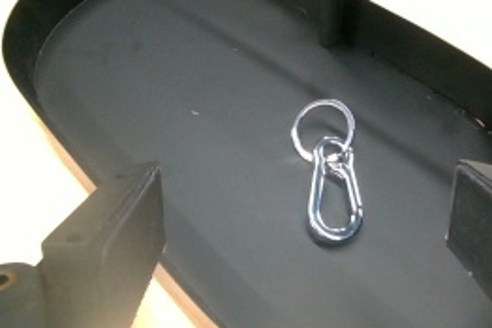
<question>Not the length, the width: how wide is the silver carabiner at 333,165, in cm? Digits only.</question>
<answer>2.0</answer>
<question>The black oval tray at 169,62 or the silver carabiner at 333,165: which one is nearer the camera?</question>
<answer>silver carabiner</answer>
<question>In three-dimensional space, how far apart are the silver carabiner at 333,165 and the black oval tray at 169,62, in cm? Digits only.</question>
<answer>11.3</answer>
